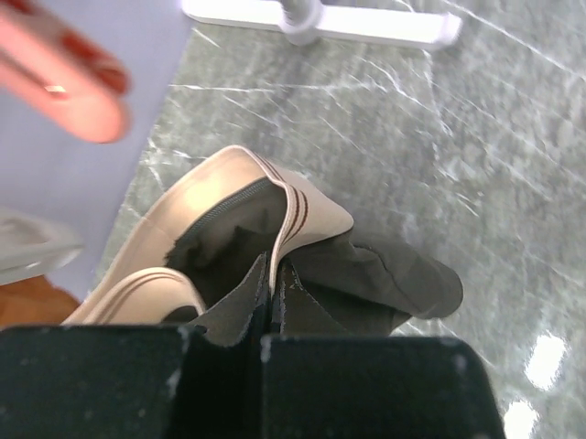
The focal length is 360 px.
I want the depth gap: how far behind the point at (559, 370) is the point at (345, 68)? -> 11.8 cm
I want to know how far the point at (409, 75) is from the point at (26, 197). -> 47.5 cm
What's the camera depth reading for the point at (409, 75)? -> 39.6 cm
In this picture, how far from the camera is the point at (493, 278)? -> 33.8 cm
